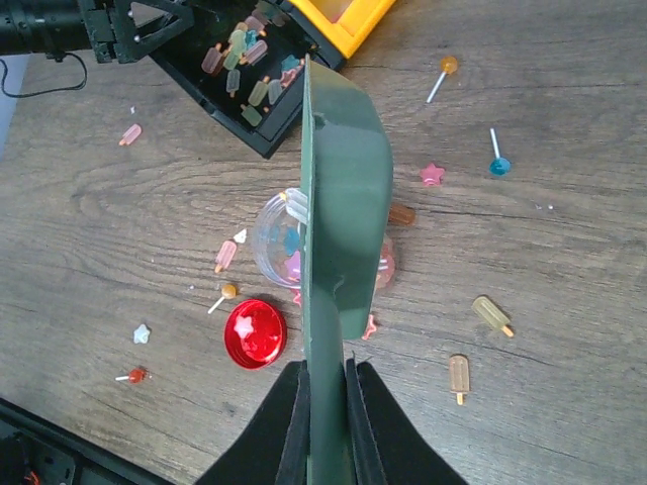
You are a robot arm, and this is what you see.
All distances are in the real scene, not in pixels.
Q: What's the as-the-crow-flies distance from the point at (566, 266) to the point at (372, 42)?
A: Roughly 10.7 inches.
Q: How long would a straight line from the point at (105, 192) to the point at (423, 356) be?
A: ~17.4 inches
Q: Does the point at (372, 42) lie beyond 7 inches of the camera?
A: Yes.
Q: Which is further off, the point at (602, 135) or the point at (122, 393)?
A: Probably the point at (122, 393).
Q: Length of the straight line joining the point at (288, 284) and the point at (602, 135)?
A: They're about 10.3 inches apart.
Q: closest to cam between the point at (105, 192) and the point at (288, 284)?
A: It's the point at (288, 284).
